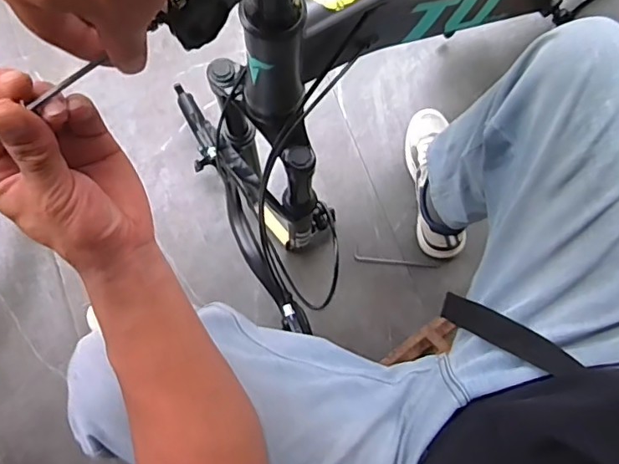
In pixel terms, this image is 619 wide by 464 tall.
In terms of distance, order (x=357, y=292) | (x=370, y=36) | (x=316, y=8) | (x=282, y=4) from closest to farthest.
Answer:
1. (x=282, y=4)
2. (x=316, y=8)
3. (x=370, y=36)
4. (x=357, y=292)

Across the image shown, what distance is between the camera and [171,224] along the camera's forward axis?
99.3 centimetres

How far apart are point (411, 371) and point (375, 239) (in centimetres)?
40.7

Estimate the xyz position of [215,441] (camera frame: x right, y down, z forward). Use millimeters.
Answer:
(-70, 155, 396)

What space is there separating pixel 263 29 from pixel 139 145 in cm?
68.3

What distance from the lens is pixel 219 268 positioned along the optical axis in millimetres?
978

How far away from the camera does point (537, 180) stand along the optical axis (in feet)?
1.736

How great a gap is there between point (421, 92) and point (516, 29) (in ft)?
0.819

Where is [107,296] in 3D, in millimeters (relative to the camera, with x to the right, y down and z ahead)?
(-136, 43, 361)

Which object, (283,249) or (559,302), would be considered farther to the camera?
(283,249)

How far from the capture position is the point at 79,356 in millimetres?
456

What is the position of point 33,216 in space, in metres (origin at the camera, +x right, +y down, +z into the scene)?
(-0.170, -0.010, 0.332)

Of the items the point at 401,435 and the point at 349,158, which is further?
the point at 349,158

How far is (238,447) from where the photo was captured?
0.406 meters

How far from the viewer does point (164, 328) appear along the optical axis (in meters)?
0.381

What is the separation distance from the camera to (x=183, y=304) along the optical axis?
15.77 inches

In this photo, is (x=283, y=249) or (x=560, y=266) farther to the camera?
(x=283, y=249)

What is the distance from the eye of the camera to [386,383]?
1.910 feet

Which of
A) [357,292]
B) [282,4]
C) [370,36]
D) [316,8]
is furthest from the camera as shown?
[357,292]

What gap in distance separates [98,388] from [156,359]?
0.111 metres

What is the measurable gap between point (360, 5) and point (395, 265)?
0.585 m

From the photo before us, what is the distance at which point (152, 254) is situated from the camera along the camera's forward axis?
0.382m

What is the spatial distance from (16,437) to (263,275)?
1.760ft
